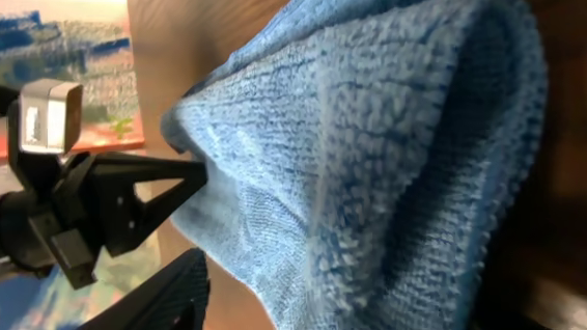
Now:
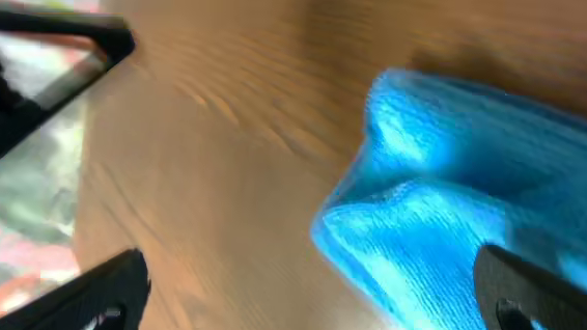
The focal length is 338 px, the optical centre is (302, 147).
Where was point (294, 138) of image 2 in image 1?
hidden
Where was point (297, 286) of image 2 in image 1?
[215, 272]
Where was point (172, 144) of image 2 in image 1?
hidden
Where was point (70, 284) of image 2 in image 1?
on the gripper
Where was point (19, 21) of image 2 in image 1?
moved
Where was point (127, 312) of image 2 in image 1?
on the gripper
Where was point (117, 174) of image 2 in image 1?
[165, 232]
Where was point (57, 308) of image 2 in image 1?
on the gripper
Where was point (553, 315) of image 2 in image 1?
on the gripper
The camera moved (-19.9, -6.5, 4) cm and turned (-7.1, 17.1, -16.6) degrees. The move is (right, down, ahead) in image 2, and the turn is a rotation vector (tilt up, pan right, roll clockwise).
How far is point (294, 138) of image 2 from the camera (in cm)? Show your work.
Same point in image 1: hidden, so can't triangulate
Depth by eye ≈ 26.1 cm
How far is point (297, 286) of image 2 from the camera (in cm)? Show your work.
Same point in image 1: (215, 272)
Lens distortion: small
Without the rotation = (215, 272) rotated by (7.1, -17.1, 16.6) degrees = (70, 193)
Shift in x = 70 − 297 = -227 px
Pixels from centre = 70 − 302 = -232 px
Depth = (focal length × move right − pixels from centre × move ahead) ÷ shift = (338 × (-19.9) − (-232) × 4) ÷ (-227) = (-6726.2 − (-928)) ÷ (-227) = -5798.2 ÷ (-227) = 25.5 cm
